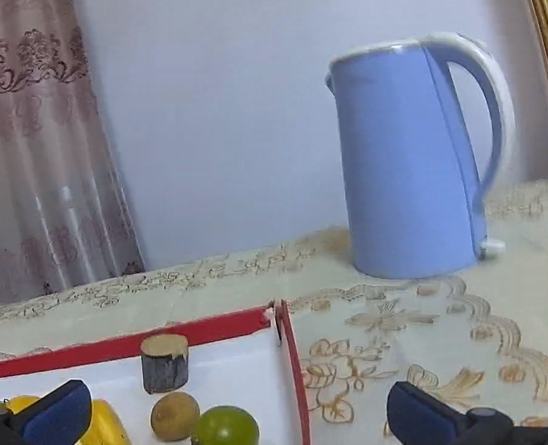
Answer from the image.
Camera distance of the spot at pixel (369, 23) in meters? Return JSON. Answer: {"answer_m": 0.962}
Camera distance of the spot at pixel (206, 342) in meters? Return JSON. Answer: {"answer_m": 0.336}
Camera distance of the spot at pixel (369, 64) in meters? Return JSON. Answer: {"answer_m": 0.409}
